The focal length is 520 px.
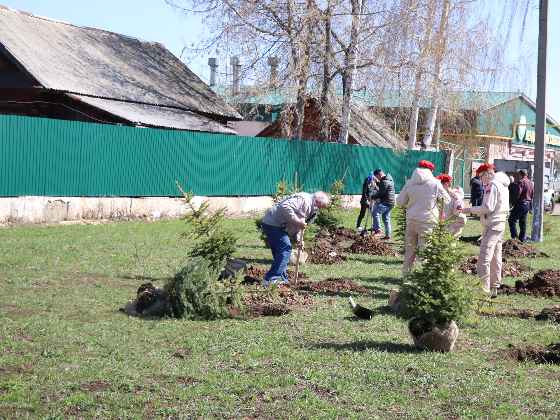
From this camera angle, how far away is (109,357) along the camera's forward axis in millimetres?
4508

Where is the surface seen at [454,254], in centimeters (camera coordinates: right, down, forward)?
(163, 41, 481)

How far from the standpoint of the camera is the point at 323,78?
64.4 ft

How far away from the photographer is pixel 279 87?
18.3m

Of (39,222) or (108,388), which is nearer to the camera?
(108,388)

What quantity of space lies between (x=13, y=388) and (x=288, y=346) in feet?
7.80

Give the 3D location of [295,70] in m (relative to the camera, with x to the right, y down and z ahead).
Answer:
(0.55, -4.87, 18.00)

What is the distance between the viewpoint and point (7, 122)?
11438 millimetres

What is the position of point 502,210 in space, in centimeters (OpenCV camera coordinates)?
(305, 1, 707)

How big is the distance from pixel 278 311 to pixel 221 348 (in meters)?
1.45

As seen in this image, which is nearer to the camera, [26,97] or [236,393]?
[236,393]

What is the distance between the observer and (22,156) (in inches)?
462

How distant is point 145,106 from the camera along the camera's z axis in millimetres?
18188

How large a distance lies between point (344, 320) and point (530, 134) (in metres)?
41.1

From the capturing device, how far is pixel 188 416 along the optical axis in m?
3.58

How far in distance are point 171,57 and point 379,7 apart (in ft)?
32.9

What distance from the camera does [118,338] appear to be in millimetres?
5008

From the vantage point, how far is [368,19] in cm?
1873

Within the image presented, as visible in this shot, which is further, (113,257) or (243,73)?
(243,73)

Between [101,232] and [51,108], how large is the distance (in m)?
8.08

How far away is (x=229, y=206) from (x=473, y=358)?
1185 cm

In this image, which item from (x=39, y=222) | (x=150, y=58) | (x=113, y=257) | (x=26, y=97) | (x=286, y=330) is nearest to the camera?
(x=286, y=330)

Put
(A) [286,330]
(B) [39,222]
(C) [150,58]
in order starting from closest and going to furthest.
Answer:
(A) [286,330], (B) [39,222], (C) [150,58]
